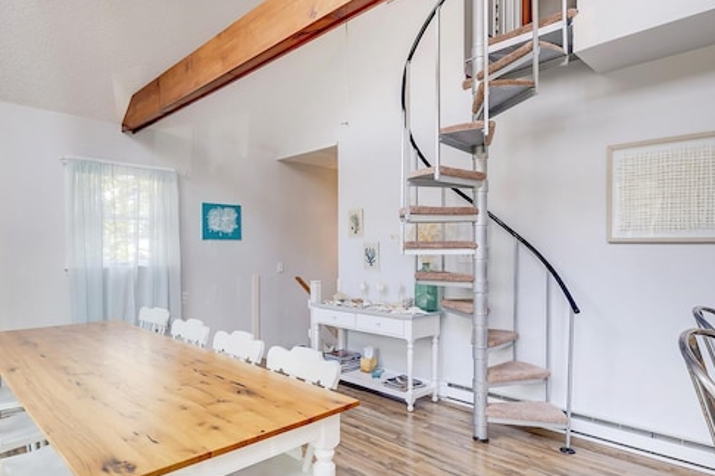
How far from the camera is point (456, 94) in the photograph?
3770mm

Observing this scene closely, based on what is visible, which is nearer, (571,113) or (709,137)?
(709,137)

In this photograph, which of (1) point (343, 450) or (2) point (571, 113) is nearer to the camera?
(1) point (343, 450)

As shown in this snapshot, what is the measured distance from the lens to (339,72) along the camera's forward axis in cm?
461

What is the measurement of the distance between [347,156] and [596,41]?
240 cm

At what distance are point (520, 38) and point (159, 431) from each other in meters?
2.87

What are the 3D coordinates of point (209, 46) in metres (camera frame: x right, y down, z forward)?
(-1.00, -1.29, 2.91)

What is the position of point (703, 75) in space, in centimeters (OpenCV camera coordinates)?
(196, -92, 274)

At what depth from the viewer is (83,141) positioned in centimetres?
363

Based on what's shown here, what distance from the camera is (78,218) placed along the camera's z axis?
3.49m

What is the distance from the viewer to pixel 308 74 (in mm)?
4727

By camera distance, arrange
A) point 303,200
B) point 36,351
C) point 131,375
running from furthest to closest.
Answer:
point 303,200
point 36,351
point 131,375

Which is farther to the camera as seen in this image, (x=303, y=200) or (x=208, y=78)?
(x=303, y=200)

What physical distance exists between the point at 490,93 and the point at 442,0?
69 centimetres

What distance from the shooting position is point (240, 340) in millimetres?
2167

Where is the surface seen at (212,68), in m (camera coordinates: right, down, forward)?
(-0.97, -1.12, 2.86)

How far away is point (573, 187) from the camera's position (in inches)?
126

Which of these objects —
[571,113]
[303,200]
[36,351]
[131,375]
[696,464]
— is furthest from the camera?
[303,200]

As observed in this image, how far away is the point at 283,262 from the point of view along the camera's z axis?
17.4ft

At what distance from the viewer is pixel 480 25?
3.25 metres

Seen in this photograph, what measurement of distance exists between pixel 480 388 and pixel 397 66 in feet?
9.40

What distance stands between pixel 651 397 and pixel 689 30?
210 centimetres

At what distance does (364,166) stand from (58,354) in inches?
121
